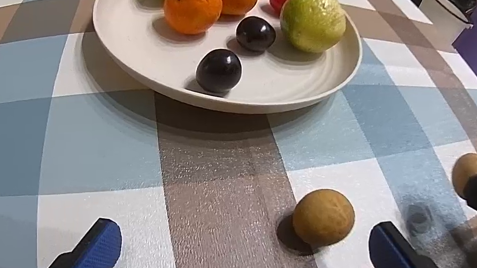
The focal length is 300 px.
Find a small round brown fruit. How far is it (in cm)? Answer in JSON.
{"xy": [324, 215], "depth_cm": 12.1}
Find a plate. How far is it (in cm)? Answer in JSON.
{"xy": [283, 77], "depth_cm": 19.8}
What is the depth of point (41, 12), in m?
0.197
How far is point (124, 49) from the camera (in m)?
0.174
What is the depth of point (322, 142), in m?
0.177
